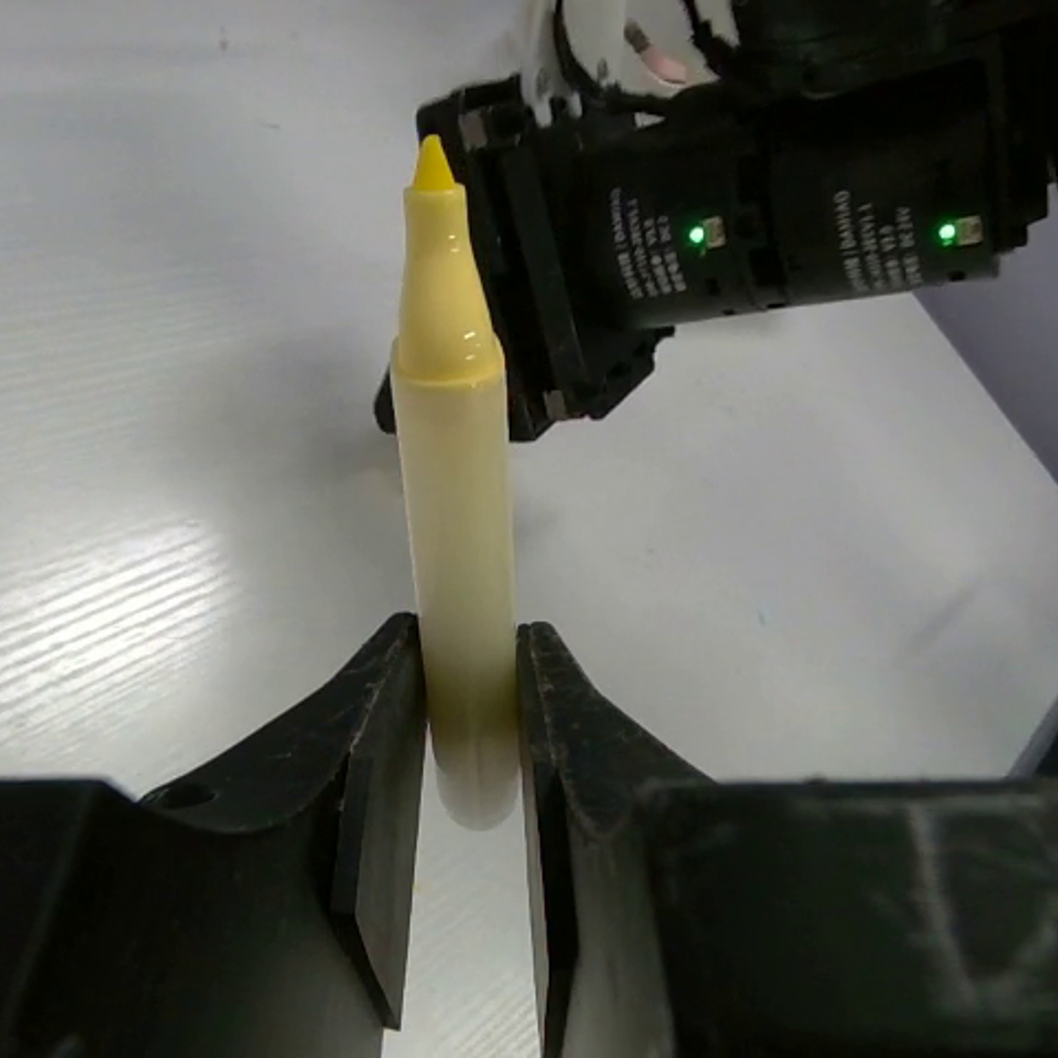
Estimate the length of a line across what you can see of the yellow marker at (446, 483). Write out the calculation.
True span ≈ 1.4 cm
Opposite edges: (405, 487), (508, 478)
Span in pixels = sqrt((508 - 405)^2 + (487 - 478)^2) = 103 px
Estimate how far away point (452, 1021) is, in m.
0.25
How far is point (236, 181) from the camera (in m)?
0.37
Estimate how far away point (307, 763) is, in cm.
8.4
